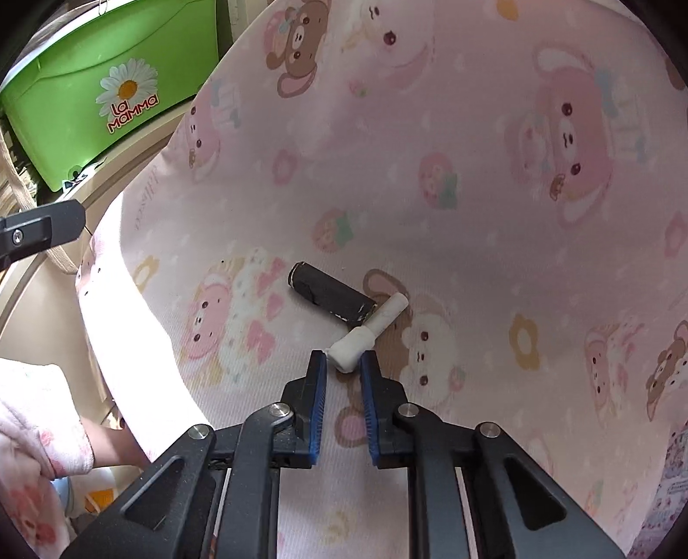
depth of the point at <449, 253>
155mm

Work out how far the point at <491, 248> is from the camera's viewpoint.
138mm

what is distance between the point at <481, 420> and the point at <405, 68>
184mm

